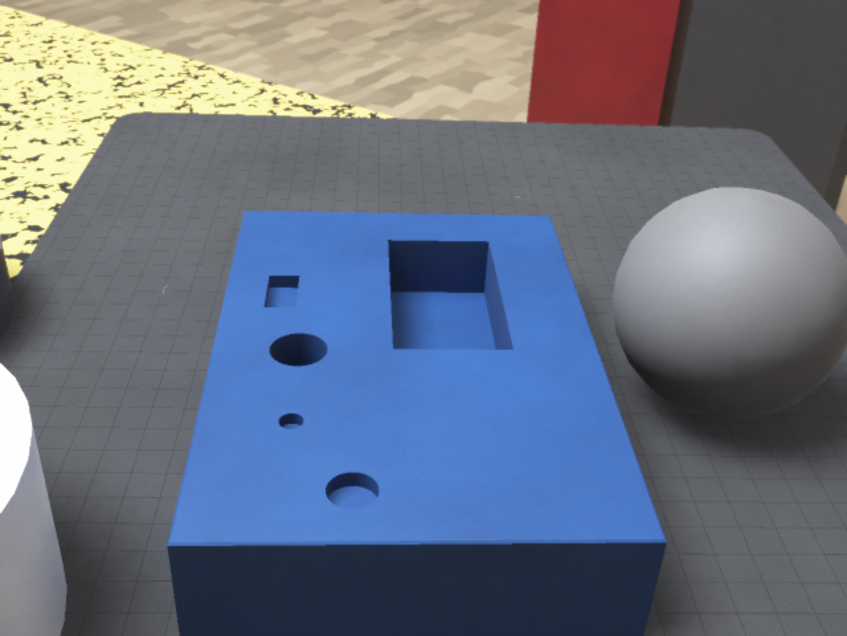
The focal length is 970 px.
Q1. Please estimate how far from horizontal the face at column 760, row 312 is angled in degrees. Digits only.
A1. 63

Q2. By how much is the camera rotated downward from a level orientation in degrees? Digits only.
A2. 32

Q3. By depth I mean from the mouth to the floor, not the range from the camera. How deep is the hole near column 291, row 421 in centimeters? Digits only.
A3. 0.3

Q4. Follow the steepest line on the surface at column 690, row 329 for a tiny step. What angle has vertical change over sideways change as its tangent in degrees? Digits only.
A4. 77

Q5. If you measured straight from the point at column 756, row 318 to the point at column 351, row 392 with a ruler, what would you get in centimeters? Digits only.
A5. 10.7

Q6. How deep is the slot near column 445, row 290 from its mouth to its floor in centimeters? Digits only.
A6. 2.0

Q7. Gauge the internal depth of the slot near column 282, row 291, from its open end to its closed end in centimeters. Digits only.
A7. 0.4

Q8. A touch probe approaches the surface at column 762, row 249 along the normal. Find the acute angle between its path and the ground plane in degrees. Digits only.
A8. 53

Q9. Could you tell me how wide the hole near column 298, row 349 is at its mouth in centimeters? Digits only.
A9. 1.6

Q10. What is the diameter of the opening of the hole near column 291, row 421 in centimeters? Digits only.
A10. 0.6

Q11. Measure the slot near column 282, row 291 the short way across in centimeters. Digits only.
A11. 0.9

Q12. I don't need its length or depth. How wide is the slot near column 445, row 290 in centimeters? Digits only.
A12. 3.3

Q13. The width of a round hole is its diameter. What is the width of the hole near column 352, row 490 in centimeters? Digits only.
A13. 1.2

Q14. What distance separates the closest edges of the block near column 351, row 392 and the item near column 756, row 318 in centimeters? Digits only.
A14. 0.9

